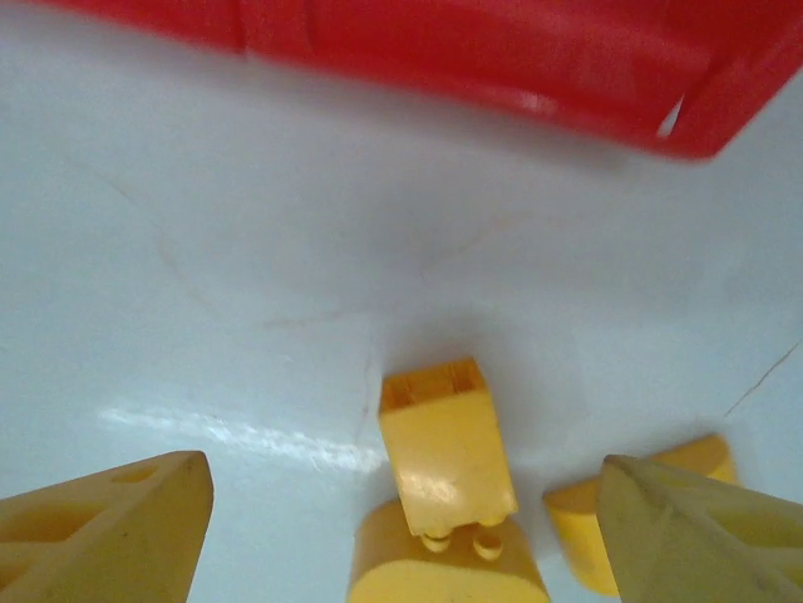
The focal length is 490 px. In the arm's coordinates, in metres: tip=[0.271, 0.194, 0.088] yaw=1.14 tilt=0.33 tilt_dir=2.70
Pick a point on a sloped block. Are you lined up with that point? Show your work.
Sloped block: pixel (443, 434)
Where the gripper would land: (405, 405)
Offset right in the image ≈ 0.010 m
Offset up in the image ≈ -0.007 m
Image right, in the arm's axes = (cos(yaw), sin(yaw)) = (cos(1.14), sin(1.14)) = (0.418, 0.909)
Image up, in the arm's axes = (-sin(yaw), cos(yaw)) = (-0.909, 0.418)
Move = offset right · image right + offset up · image up = 0.010 · (0.418, 0.909) + (-0.007) · (-0.909, 0.418) = (0.011, 0.006) m
Target = tip + move = (0.271, 0.194) + (0.011, 0.006) = (0.282, 0.200) m
Distance to move = √(0.011² + 0.006²) = 0.013 m
Lined up (within 0.02 m)? 0.013 < 0.02, so yes
